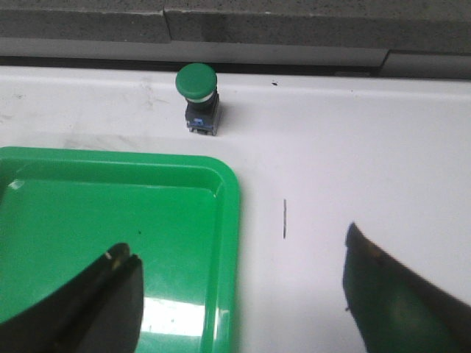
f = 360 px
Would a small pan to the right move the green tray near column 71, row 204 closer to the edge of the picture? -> Yes
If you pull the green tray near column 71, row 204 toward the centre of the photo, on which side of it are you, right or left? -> Right
